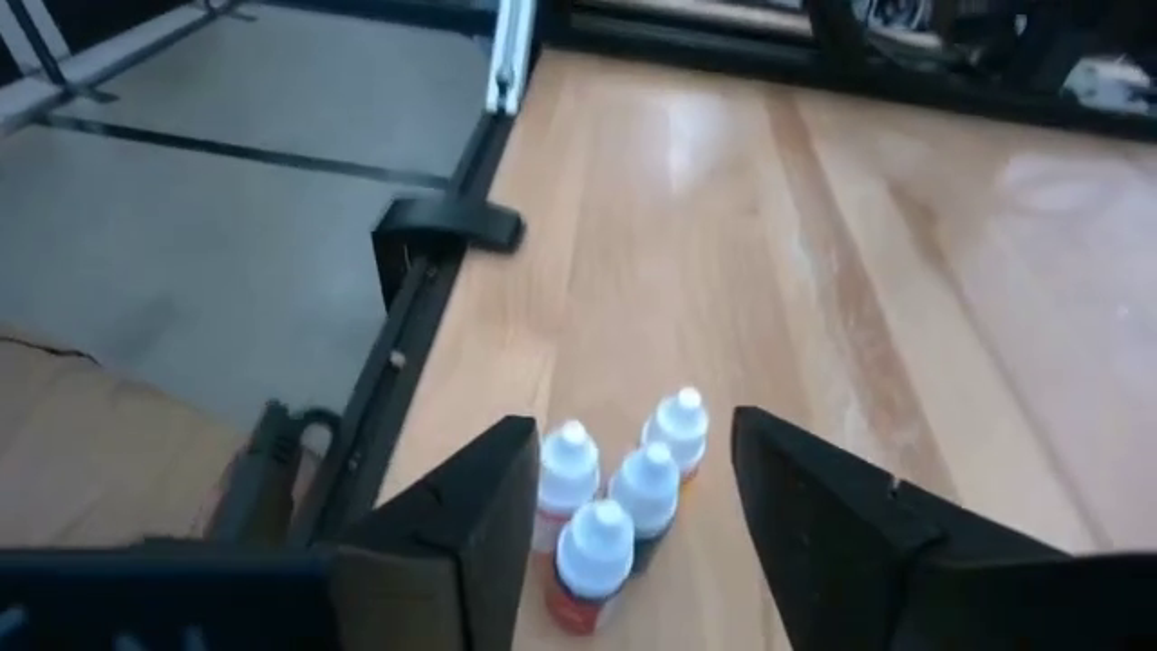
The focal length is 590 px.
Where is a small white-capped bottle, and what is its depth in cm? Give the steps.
Location: (597, 541)
Edges: (556, 557), (628, 575)
Span in the image = √((628 - 556)² + (575 - 557)²) = 74 px
True span ≈ 1.7 cm
Distance from the camera = focal length × true span / span in the image = 590 × 1.7 / 74 = 13.6 cm
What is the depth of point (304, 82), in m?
2.040
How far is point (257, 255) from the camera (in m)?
1.400
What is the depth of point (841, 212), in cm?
31.3
